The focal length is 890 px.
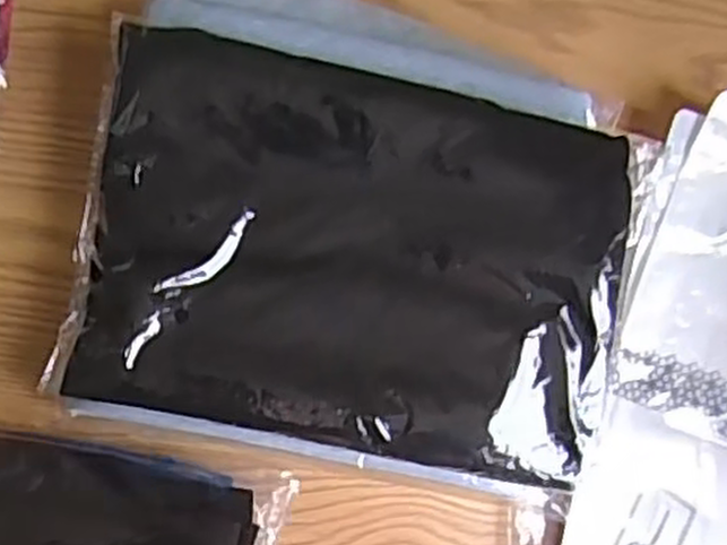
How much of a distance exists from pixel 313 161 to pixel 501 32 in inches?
6.51

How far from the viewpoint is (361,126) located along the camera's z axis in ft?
1.498

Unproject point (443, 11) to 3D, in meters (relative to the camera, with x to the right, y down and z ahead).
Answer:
(0.043, -0.146, 0.543)

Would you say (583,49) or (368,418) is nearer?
(368,418)

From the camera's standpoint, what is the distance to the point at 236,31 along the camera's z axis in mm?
462

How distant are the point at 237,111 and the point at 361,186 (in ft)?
0.232

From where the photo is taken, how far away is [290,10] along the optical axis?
1.573 feet

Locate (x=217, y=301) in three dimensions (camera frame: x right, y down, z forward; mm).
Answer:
(-74, 15, 442)

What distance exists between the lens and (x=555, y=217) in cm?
47.3

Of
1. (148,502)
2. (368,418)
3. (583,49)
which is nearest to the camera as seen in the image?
(148,502)

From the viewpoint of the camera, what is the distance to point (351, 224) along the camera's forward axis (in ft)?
1.500

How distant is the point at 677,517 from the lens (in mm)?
535

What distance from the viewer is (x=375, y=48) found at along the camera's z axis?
0.480 m

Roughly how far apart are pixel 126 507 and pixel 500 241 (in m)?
0.229

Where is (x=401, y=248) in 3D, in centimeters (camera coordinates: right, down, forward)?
(1.8, -1.1, 46.1)

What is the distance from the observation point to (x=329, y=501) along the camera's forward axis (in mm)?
499

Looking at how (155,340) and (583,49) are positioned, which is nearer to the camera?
(155,340)

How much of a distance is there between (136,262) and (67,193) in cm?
7.9

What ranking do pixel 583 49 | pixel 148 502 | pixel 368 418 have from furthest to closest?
pixel 583 49, pixel 368 418, pixel 148 502

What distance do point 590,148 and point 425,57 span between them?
0.316 ft

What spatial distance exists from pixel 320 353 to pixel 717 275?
25.7cm

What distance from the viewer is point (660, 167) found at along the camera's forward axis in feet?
1.804
